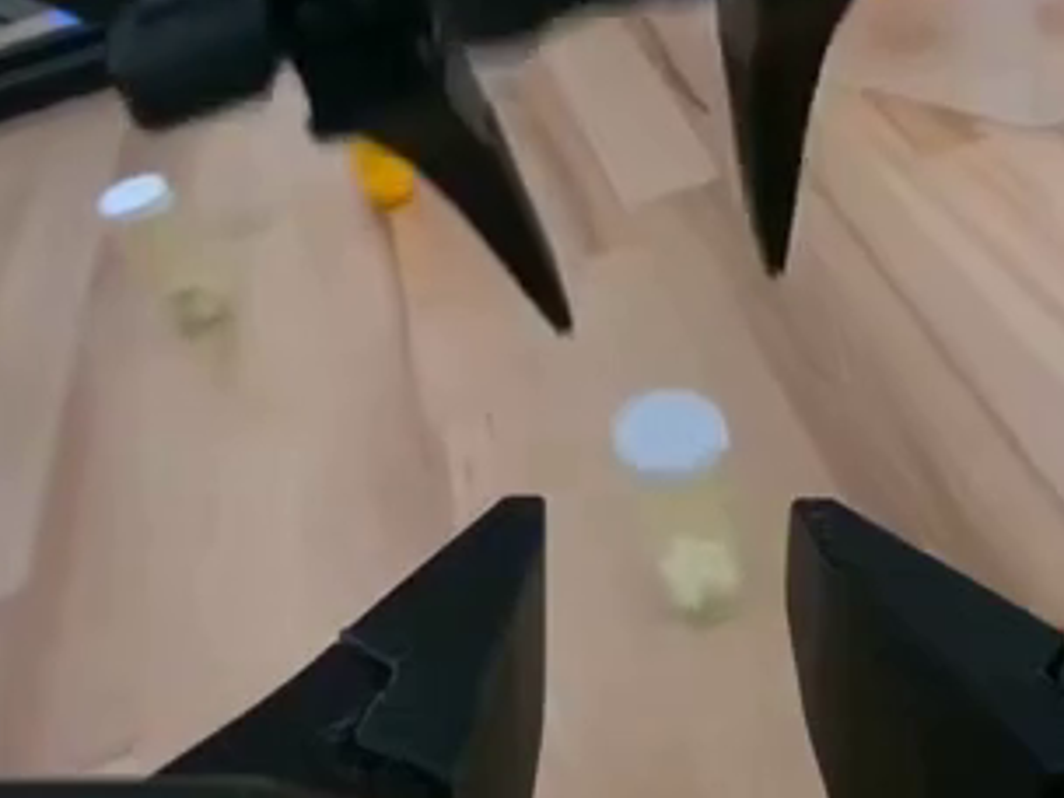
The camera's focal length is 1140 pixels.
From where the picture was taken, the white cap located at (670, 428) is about 0.267 meters away.
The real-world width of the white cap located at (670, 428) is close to 0.026 meters.
